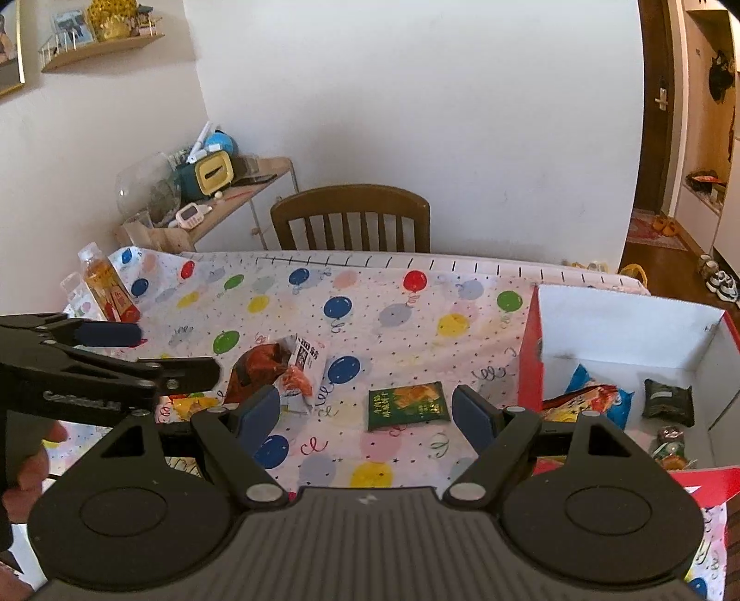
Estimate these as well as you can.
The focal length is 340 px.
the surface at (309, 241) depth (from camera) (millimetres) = 990
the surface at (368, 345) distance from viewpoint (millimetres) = 455
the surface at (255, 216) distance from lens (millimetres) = 1039
